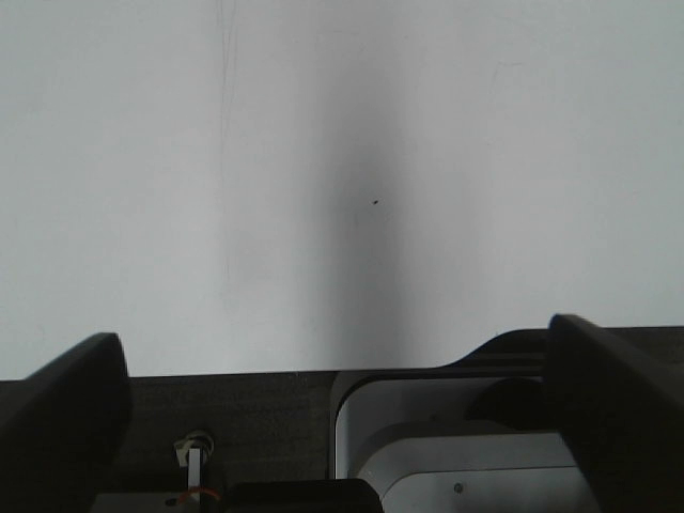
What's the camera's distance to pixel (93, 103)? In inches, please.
12.3 inches.
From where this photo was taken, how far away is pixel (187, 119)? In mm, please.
317 millimeters.
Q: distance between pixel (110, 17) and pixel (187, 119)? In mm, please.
72 millimeters.
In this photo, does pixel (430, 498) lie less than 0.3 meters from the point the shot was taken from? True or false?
False.
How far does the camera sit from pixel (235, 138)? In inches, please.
12.6 inches.
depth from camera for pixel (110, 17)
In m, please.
0.310 meters.
